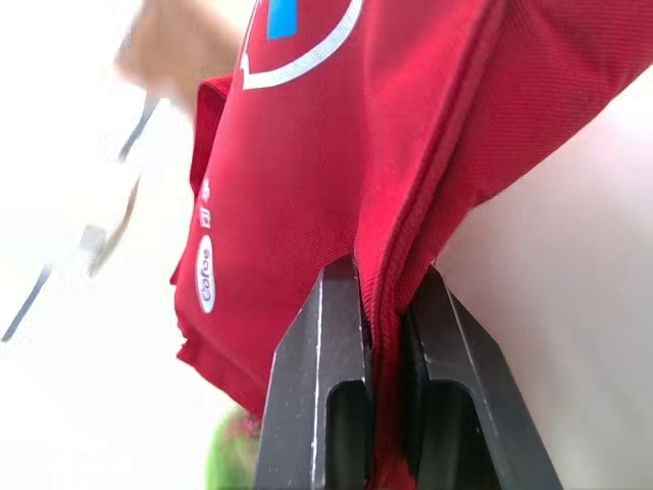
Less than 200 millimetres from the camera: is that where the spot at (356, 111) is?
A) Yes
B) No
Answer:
A
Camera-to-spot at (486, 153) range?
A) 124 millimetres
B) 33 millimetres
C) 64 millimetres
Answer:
C
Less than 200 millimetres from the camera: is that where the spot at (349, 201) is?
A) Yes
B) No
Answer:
A
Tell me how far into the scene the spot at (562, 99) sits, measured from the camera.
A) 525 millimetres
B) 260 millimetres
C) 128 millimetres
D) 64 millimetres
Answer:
D
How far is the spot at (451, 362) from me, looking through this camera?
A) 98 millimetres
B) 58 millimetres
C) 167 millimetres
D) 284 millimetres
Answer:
B
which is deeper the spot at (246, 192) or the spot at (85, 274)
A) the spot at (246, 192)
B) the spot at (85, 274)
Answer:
B
